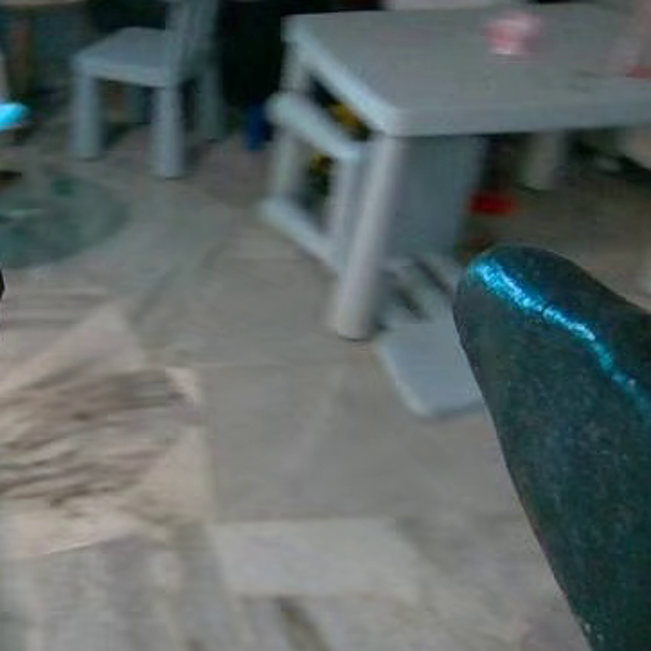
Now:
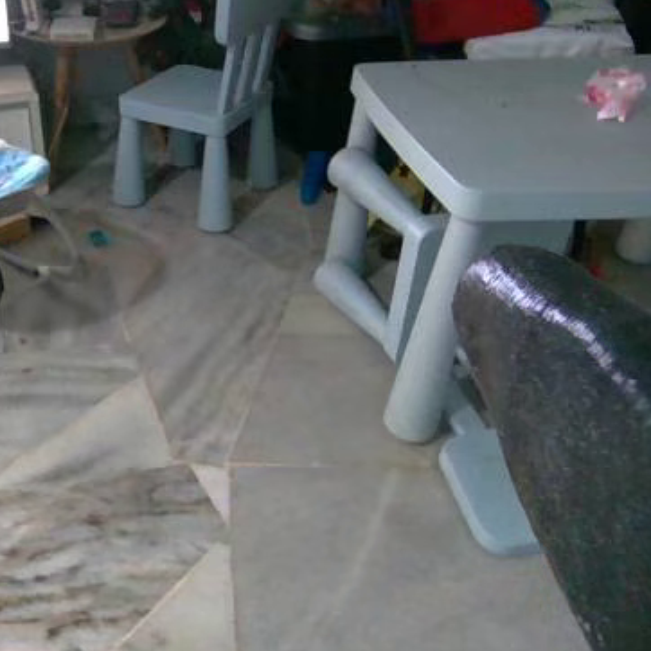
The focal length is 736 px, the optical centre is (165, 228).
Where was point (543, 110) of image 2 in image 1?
[455, 49]
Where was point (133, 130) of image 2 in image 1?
[90, 87]
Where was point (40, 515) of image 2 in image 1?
[34, 415]
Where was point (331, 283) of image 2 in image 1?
[278, 215]
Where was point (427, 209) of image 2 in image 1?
[362, 137]
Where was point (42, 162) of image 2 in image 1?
[14, 109]
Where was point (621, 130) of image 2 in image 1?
[521, 63]
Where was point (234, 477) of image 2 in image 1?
[203, 375]
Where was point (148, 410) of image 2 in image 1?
[121, 327]
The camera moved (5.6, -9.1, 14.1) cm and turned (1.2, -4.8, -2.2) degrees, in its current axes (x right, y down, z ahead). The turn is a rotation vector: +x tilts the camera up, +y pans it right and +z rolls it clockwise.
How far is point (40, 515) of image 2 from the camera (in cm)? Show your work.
In image 1: (34, 415)
Lens distortion: small
Without the rotation = (34, 415) rotated by (-1.2, 4.8, 2.2) degrees = (89, 425)
Parallax in y = 425 - 515 = -90 px
Pixels from centre = 425 - 228 = 197 px
Depth = (focal length * move down - pixels from centre * move ahead) / parallax = (736 * (-9.1) - 197 * 14.1) / (-90) = (-6697.6 - 2777.7) / (-90) = -9475.3 / (-90) = 105.3 cm
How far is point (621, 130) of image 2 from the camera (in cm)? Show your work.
In image 1: (521, 63)
Lens distortion: small
Without the rotation = (521, 63) rotated by (-1.2, 4.8, 2.2) degrees = (605, 87)
Parallax in y = 87 - 130 = -43 px
Pixels from centre = 87 - 228 = -141 px
Depth = (focal length * move down - pixels from centre * move ahead) / parallax = (736 * (-9.1) - (-141) * 14.1) / (-43) = (-6697.6 - (-1988.1)) / (-43) = -4709.5 / (-43) = 109.5 cm
